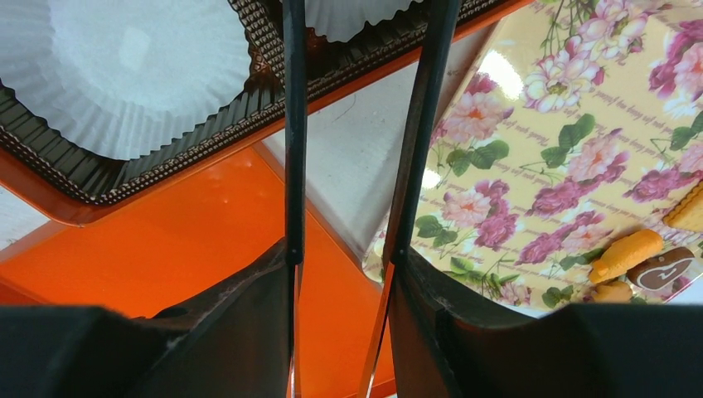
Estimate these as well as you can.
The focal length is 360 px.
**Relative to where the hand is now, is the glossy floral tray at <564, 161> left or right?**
From what I can see, right.

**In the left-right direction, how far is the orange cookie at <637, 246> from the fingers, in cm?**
It's 21 cm to the right.

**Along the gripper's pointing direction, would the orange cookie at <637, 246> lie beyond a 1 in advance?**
yes

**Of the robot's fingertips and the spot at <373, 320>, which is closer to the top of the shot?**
The robot's fingertips are closer to the top edge than the spot at <373, 320>.

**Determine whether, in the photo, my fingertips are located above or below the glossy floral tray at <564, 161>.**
The fingertips appear below the glossy floral tray at <564, 161> in the photo.

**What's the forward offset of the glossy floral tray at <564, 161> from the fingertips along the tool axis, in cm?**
Roughly 8 cm ahead of the tips.

